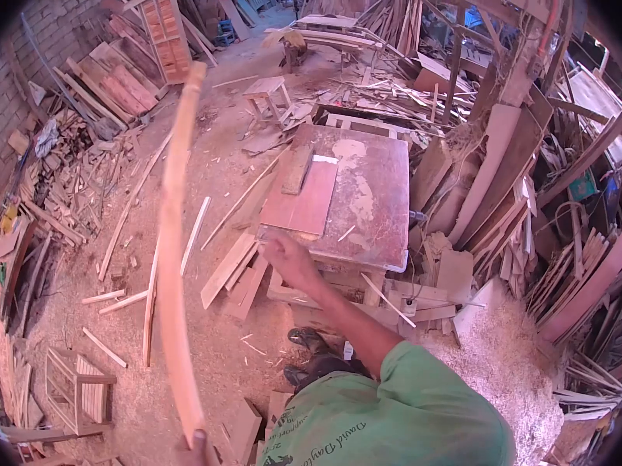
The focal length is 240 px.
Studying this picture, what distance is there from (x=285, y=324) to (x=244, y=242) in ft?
1.931

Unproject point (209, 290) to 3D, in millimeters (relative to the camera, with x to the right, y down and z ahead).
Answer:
(-651, 366, 1397)

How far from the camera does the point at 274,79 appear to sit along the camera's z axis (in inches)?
72.45

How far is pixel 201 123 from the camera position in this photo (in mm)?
2275

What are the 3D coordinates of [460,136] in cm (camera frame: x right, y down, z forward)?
(81.3, -53.2, 103.5)

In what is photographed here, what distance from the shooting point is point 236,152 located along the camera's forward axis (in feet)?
6.749

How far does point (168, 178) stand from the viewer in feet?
1.411

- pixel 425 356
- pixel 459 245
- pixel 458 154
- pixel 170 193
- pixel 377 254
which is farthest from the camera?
pixel 459 245

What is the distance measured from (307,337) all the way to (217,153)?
5.894 feet

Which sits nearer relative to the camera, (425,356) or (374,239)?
(425,356)

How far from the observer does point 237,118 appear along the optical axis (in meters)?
2.323

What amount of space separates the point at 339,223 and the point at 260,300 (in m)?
0.814

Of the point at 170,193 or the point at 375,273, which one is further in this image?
the point at 375,273

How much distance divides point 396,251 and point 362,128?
2.622ft

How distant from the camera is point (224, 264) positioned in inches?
58.84

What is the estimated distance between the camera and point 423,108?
6.898 feet

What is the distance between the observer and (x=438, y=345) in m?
1.264

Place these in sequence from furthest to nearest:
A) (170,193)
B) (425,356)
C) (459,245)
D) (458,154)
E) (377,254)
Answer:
(459,245)
(458,154)
(377,254)
(170,193)
(425,356)

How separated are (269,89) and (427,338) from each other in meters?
2.269

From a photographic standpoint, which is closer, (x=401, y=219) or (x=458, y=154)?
(x=401, y=219)

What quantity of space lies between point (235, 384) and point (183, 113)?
150.0 cm

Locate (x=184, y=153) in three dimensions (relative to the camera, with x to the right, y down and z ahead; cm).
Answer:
(-27.9, -17.8, 45.6)

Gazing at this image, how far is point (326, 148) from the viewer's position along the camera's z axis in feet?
3.417
